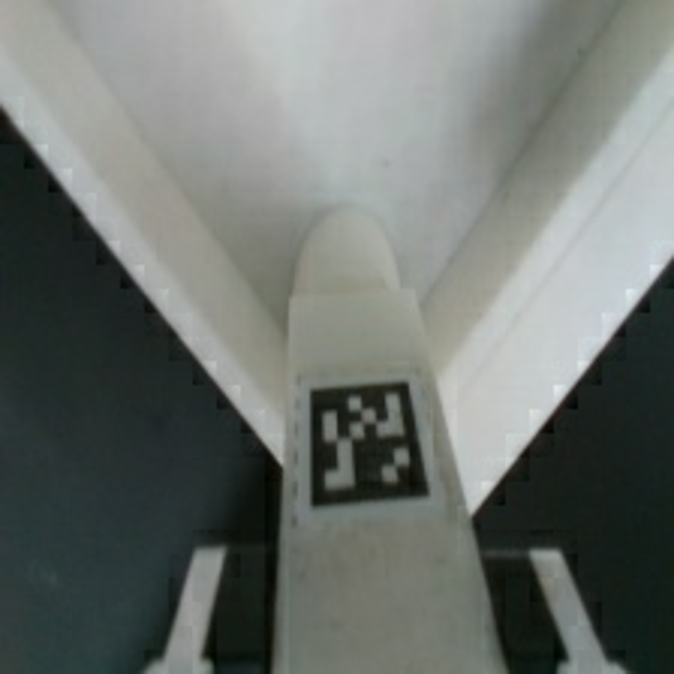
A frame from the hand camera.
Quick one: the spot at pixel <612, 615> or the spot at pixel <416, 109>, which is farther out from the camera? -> the spot at pixel <612, 615>
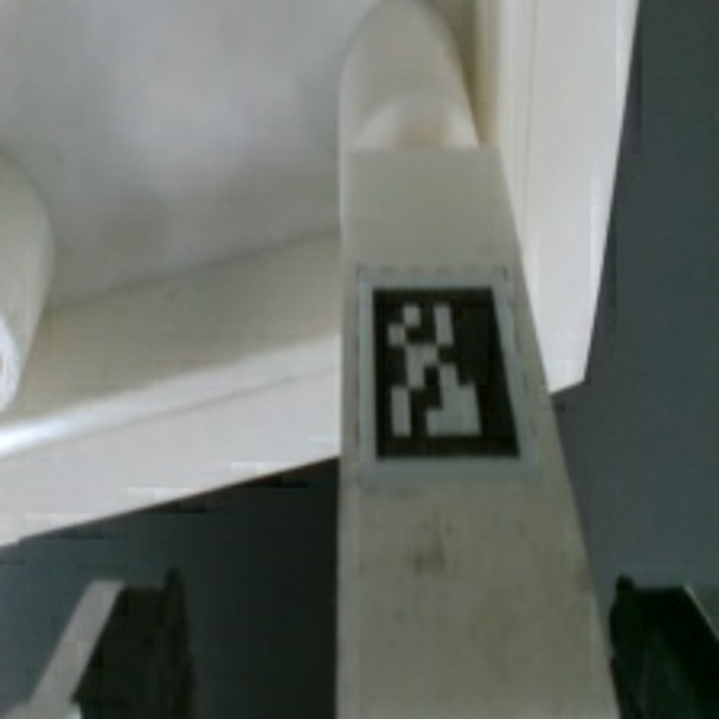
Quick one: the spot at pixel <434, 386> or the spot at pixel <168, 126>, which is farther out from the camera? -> the spot at pixel <168, 126>
